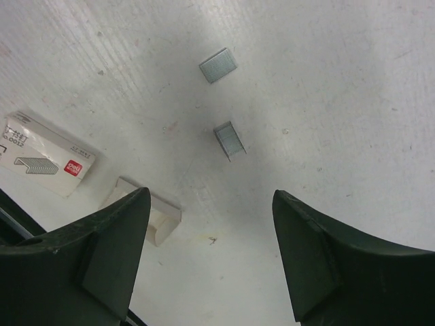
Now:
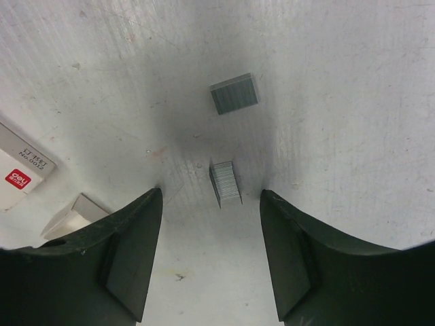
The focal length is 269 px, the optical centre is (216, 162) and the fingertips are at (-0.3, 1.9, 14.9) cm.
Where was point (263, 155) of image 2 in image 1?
[252, 110]
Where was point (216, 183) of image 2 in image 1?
[222, 143]
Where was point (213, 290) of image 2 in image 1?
[244, 247]
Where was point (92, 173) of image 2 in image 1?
[125, 157]
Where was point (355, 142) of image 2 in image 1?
[320, 83]
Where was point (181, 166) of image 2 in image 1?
[192, 135]
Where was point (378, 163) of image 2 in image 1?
[344, 95]
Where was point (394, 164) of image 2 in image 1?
[357, 93]
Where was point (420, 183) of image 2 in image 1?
[384, 105]
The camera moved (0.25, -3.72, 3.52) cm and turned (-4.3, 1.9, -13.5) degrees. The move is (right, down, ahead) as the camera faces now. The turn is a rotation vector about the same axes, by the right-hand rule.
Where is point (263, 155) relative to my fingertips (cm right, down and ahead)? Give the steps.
Match in image 1: (252, 110)
Lens distortion: small
Corrected for the turn = (252, 110) rotated by (4.3, -1.9, 13.5) degrees = (257, 98)
Shift in y = 98 - 155 = -57 px
Pixels from centre = 98 - 162 = -64 px
Depth = (focal length · move down - pixels from centre · move ahead) / shift = (269 · (-3.72) - (-64) · 3.52) / (-57) = (-1000.68 - (-225.28)) / (-57) = -775.4 / (-57) = 13.6 cm
Right of the camera = (x - centre x) · depth / focal length = (263 - 216) · 13.6 / 269 = 2.4 cm
Down from the camera = (y - centre y) · depth / focal length = (155 - 162) · 13.6 / 269 = -0.4 cm
Offset = (right, down, depth) - fingertips = (2.4, -0.4, 13.6) - (-0.3, 1.9, 14.9) = (2.7, -2.3, -1.3) cm
Between the fingers? no
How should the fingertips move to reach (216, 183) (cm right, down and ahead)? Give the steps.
Match in image 1: (222, 143)
Lens distortion: small
Corrected for the turn = (222, 143) rotated by (4.3, -1.9, 13.5) degrees = (220, 124)
Shift in y = 124 - 183 = -59 px
Pixels from centre = 124 - 162 = -38 px
Depth = (focal length · move down - pixels from centre · move ahead) / shift = (269 · (-3.72) - (-38) · 3.52) / (-59) = (-1000.68 - (-133.76)) / (-59) = -866.92 / (-59) = 14.7 cm
Right of the camera = (x - centre x) · depth / focal length = (216 - 216) · 14.7 / 269 = 0.0 cm
Down from the camera = (y - centre y) · depth / focal length = (183 - 162) · 14.7 / 269 = 1.1 cm
Offset = (right, down, depth) - fingertips = (0.0, 1.1, 14.7) - (-0.3, 1.9, 14.9) = (0.3, -0.8, -0.2) cm
Between the fingers? yes
